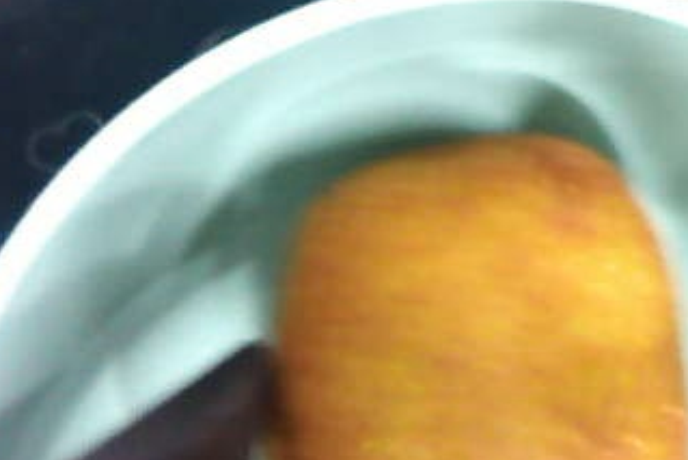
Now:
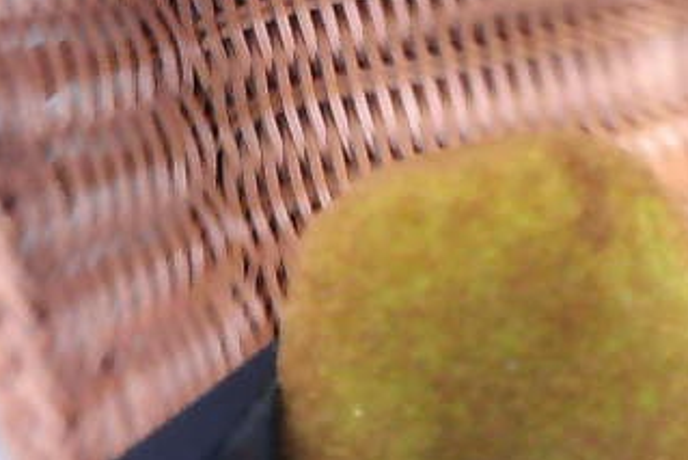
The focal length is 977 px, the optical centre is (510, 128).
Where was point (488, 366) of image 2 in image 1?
moved
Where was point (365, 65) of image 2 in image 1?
out of view
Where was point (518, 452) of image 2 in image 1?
moved
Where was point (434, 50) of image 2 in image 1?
out of view
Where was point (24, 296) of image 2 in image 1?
out of view
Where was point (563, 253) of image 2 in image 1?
moved
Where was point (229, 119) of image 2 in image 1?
out of view
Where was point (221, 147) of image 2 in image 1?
out of view
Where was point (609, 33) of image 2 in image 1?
out of view
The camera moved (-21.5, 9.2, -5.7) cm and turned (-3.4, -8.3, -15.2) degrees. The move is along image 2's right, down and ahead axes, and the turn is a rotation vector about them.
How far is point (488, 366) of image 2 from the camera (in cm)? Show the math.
In image 1: it moved, so can't triangulate
Depth ≈ 9.9 cm
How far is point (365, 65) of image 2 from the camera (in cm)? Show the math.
In image 1: out of view, so can't triangulate
Depth ≈ 23.0 cm
